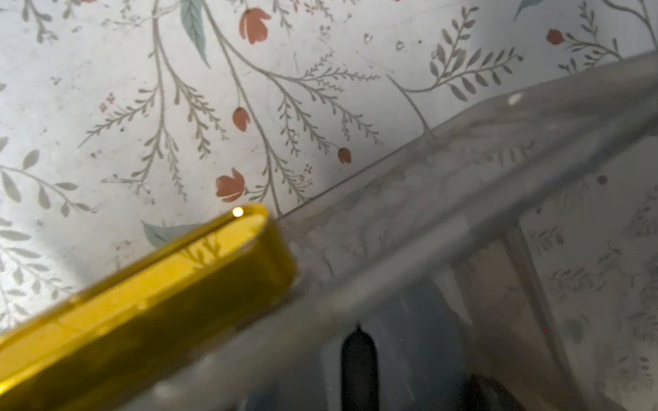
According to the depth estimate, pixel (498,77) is seven inches from the camera.
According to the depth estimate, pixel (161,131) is five inches from the camera.
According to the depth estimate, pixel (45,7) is five inches from the camera.
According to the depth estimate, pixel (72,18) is five inches from the camera.
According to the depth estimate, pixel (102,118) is five inches from the camera.
